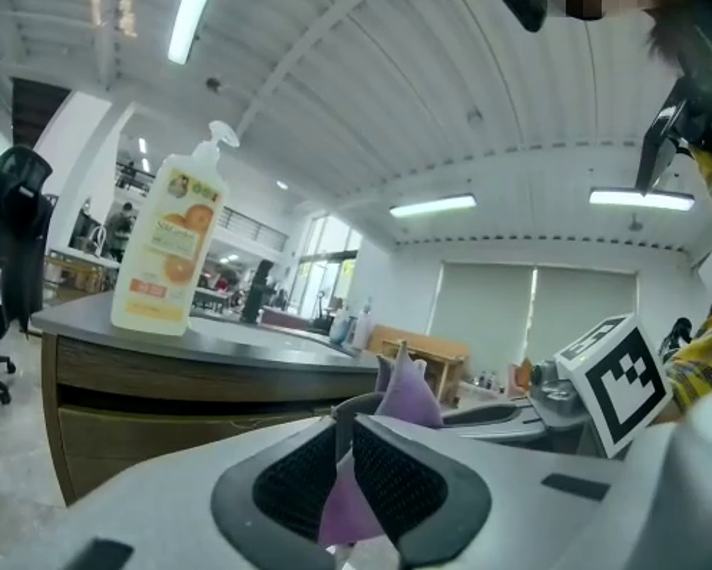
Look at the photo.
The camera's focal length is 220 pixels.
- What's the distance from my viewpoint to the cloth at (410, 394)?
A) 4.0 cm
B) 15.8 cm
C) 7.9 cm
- B
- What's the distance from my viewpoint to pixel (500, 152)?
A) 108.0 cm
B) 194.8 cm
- B
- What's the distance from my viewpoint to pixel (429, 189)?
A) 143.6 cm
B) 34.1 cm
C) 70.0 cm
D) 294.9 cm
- D
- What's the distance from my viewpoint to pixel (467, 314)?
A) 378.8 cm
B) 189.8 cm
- A
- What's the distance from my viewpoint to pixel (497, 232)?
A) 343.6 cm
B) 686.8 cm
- A
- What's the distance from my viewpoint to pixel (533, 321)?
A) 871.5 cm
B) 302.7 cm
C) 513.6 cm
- B
